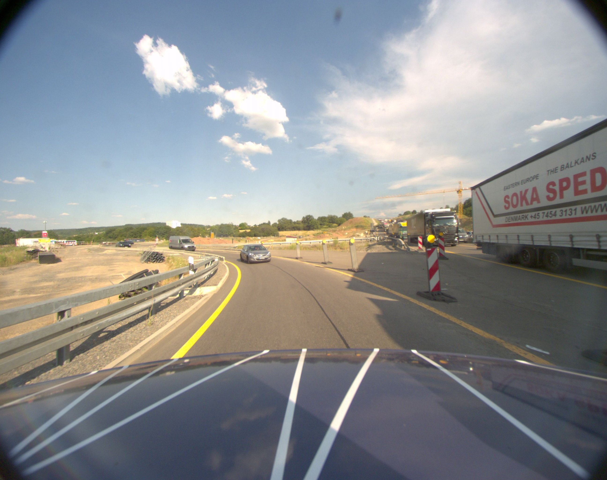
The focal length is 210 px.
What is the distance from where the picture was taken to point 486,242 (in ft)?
35.6

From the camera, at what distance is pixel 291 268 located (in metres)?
12.9

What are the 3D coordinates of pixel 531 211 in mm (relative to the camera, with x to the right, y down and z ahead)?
(8082, -1088, 7591)

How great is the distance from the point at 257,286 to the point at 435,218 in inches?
821

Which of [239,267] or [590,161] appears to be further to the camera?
[239,267]

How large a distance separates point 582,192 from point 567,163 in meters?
0.99

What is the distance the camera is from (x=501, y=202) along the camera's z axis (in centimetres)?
933

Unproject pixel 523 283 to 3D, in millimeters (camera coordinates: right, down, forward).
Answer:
(6782, 1262, 6605)

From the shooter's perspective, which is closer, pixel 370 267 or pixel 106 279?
pixel 370 267

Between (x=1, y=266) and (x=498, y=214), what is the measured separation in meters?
41.4

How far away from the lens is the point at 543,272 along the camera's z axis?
7.20m

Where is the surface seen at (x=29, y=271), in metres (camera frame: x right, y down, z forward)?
(-25.60, 2.71, 19.83)

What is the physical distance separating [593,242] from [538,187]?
256 cm

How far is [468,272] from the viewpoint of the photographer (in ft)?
28.0

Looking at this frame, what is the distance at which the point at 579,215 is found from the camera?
19.0ft

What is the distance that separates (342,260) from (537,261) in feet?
32.4

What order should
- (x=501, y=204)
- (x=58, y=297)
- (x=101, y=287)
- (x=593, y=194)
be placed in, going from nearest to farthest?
(x=593, y=194) → (x=501, y=204) → (x=58, y=297) → (x=101, y=287)

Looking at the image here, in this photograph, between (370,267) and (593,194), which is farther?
(370,267)

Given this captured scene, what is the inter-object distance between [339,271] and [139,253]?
35.0m

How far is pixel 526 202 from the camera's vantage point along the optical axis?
25.5 ft

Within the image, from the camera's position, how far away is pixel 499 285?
21.2ft

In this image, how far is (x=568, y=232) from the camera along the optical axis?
6144 millimetres

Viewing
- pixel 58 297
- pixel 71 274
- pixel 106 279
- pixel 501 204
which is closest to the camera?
pixel 501 204
